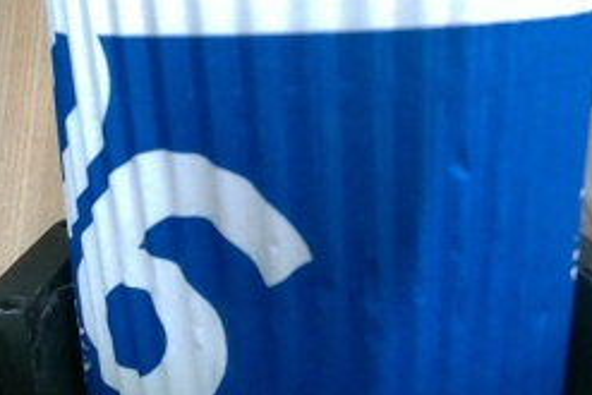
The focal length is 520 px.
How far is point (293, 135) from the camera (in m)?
0.048
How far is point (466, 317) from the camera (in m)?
0.054
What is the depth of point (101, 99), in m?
0.054
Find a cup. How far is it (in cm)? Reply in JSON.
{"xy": [327, 195], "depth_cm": 4.9}
